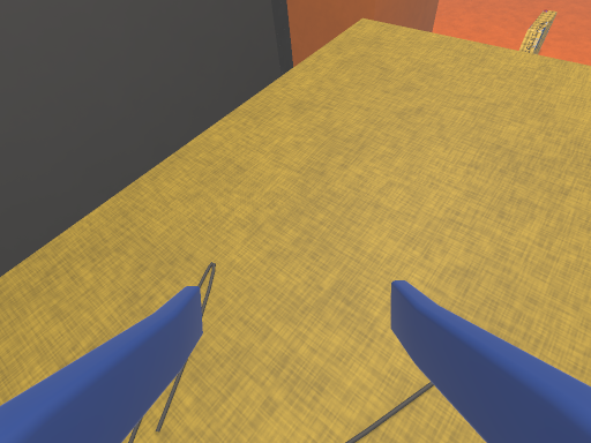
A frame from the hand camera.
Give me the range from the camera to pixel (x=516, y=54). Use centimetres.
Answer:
About 50.6 centimetres.
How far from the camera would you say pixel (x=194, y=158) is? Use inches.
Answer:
About 16.8 inches.
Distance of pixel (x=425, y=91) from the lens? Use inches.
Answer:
About 18.5 inches.
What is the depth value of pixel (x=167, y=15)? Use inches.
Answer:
About 23.4 inches.
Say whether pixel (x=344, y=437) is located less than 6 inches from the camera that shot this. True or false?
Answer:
False.
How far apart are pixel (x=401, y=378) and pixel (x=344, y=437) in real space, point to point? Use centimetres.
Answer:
About 5.8 centimetres.
